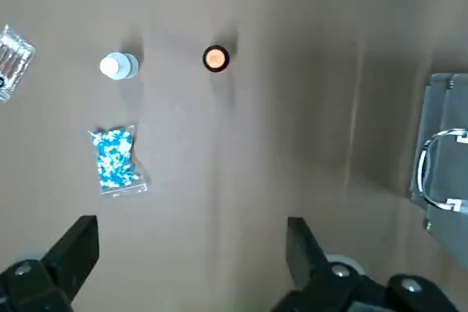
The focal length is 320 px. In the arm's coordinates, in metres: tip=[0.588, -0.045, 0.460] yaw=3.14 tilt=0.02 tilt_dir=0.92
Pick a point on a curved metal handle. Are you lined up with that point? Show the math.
Curved metal handle: at (462, 206)
Where the gripper would land: (213, 110)
Gap right in the image ≈ 0.331 m
Gap up in the image ≈ -0.105 m
Image right, in the arm's axes = (cos(yaw), sin(yaw)) = (cos(3.14), sin(3.14)) = (-1.000, 0.002)
Image up, in the arm's axes = (-sin(yaw), cos(yaw)) = (-0.002, -1.000)
Move = gap right · image right + gap up · image up = 0.331 · (-1.000, 0.002) + (-0.105) · (-0.002, -1.000) = (-0.331, 0.106) m
New position = tip + move = (0.588, -0.045) + (-0.331, 0.106) = (0.257, 0.061) m
Distance to move = √((-0.331)² + 0.106²) = 0.348 m
Lined up (within 0.02 m)? 0.348 ≥ 0.02, so no
